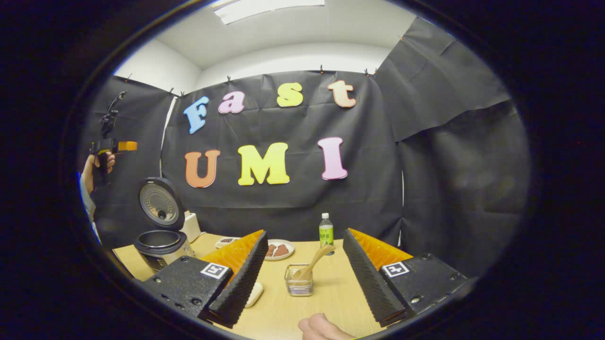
Of the point at column 237, row 266 and the point at column 217, row 95, the more distant from the viewpoint is the point at column 217, row 95.
The distance from the camera to the point at column 269, row 72 comes out to 104.9 cm.
Seen from the camera, of the point at column 279, row 241 and the point at column 370, row 191 the further one is the point at column 370, row 191.
Given the point at column 402, row 134 and the point at column 194, row 79, the farther one from the lens is the point at column 194, row 79.
The straight-line distance between the point at column 370, row 191 and the point at column 237, row 266 is 95.3 cm.
The distance from the point at column 402, row 134 to the point at column 194, row 79 is 275.8 cm.
